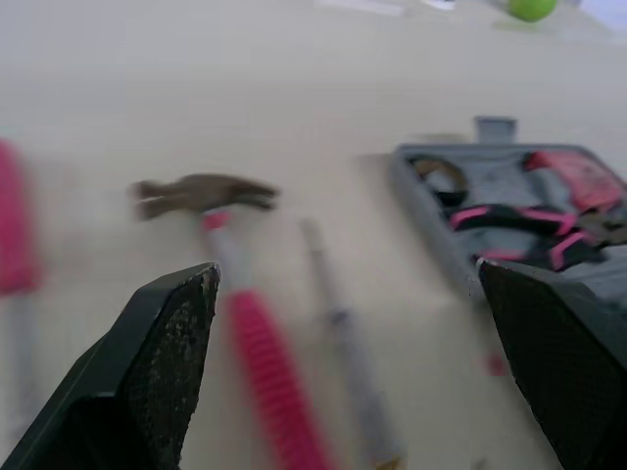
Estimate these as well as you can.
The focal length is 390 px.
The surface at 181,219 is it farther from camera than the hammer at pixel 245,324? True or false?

true

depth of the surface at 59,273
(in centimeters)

It's roughly 15.5 cm from the lens.

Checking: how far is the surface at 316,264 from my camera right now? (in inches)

7.3 in or so.

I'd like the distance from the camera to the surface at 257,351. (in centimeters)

14.7 cm or so.

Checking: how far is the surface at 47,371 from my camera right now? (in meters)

Depth: 0.132 m.

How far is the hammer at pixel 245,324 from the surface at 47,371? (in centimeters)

Estimated: 7.0 cm.

